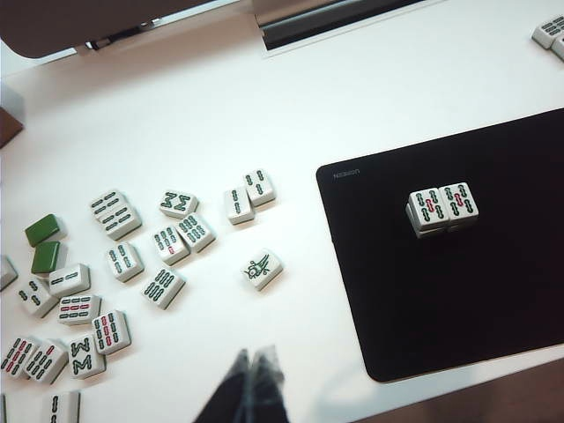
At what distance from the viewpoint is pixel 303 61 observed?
25.92 inches

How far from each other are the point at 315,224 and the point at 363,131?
0.528 ft

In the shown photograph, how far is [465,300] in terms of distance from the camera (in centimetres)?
45.9

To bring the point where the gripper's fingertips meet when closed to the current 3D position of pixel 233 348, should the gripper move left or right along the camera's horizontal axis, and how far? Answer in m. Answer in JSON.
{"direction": "left", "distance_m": 0.057}

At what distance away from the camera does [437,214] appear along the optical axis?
18.16 inches

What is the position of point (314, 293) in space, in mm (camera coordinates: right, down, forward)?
(30, 99, 490)

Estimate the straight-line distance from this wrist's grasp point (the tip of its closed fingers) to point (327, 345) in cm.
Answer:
38.8

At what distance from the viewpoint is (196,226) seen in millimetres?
529

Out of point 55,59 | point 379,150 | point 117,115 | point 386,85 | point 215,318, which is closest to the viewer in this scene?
point 215,318

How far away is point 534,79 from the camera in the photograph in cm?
57.6

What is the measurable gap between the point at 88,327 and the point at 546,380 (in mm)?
534

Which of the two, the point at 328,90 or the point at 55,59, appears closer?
the point at 328,90

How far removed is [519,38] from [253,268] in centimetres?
53.2

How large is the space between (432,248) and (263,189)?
0.23 meters

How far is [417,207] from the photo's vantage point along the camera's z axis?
468 millimetres

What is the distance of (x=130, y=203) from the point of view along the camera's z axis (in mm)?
588

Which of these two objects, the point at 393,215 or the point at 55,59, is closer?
the point at 393,215

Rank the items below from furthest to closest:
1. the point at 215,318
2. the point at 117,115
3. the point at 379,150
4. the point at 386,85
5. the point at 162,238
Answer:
the point at 117,115 > the point at 386,85 > the point at 379,150 > the point at 162,238 > the point at 215,318

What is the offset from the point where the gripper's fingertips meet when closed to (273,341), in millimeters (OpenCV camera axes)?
(-10, 114, 377)

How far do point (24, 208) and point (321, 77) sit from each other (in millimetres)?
501

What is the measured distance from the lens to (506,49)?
23.89 inches

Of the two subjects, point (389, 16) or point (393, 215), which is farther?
point (389, 16)

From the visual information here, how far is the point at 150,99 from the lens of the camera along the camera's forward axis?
67.2cm

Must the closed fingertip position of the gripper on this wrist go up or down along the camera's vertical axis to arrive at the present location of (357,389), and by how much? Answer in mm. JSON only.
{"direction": "down", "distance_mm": 154}

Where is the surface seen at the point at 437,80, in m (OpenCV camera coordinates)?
(0.221, -0.197, 0.601)

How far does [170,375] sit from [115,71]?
532 mm

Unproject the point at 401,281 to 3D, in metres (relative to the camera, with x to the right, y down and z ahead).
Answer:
(0.134, 0.082, 0.479)
